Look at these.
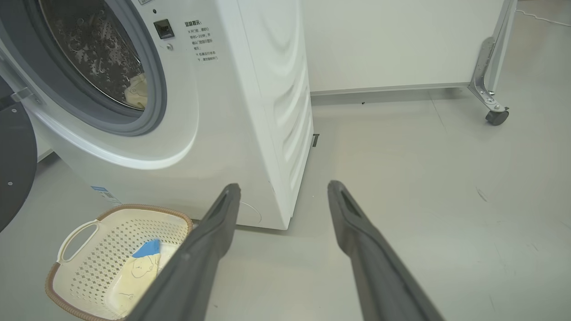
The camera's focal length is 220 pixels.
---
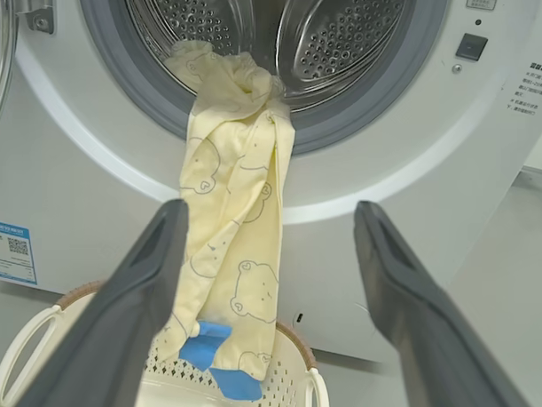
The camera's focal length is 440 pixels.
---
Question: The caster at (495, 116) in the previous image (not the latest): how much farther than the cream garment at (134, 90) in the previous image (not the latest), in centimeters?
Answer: about 18.0 centimeters

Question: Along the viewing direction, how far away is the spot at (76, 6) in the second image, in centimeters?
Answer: about 39.1 centimeters

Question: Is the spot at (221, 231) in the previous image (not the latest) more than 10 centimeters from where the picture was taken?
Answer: no

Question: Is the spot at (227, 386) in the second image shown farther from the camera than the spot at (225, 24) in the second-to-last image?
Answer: yes

